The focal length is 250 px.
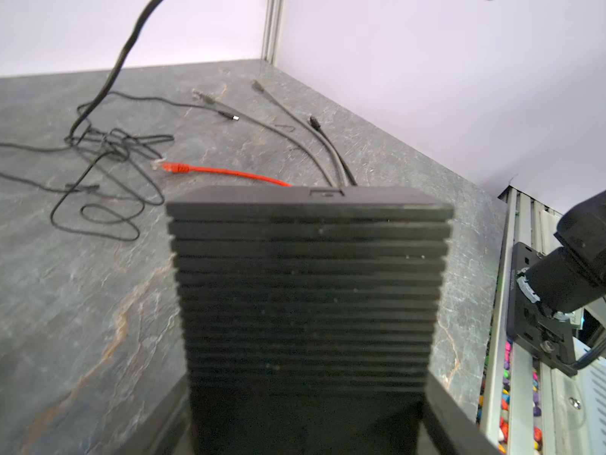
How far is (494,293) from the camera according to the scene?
0.34m

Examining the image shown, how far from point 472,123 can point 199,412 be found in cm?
68.6

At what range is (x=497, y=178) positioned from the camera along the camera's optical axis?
0.59 meters

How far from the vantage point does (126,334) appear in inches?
7.81

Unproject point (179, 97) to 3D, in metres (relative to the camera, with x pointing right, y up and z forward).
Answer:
(-0.225, 0.221, 0.458)

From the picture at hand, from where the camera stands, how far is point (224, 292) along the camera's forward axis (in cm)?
6.3

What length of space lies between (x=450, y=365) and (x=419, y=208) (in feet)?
0.87

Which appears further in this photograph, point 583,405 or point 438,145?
point 438,145

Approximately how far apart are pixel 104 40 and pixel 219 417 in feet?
2.04

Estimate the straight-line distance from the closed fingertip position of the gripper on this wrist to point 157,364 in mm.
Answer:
151

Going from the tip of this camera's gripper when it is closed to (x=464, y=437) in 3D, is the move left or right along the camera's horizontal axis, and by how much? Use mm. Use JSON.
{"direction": "right", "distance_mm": 40}

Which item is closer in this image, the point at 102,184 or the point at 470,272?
the point at 102,184

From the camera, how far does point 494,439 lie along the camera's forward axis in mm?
225

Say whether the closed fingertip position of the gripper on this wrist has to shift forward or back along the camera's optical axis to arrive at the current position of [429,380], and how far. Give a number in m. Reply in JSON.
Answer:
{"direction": "back", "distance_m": 0.017}

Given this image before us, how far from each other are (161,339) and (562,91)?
0.72 meters

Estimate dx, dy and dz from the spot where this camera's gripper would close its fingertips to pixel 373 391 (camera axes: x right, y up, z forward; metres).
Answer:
(0.021, 0.008, -0.025)

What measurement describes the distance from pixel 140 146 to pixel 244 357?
1.208 feet

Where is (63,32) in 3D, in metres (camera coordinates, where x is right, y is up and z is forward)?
(-0.390, 0.296, 0.405)

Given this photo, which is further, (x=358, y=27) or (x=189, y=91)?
(x=358, y=27)

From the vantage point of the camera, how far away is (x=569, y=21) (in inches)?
17.05

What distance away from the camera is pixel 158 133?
1.227 feet

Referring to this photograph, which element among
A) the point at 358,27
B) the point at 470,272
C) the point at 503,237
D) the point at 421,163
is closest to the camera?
the point at 470,272

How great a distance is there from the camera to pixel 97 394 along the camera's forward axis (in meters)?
0.17

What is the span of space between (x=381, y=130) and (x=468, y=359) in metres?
0.47

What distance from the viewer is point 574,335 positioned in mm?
318

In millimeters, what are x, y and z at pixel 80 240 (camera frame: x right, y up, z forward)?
(-209, -11, 238)

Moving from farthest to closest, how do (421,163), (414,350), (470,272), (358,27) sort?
(358,27), (421,163), (470,272), (414,350)
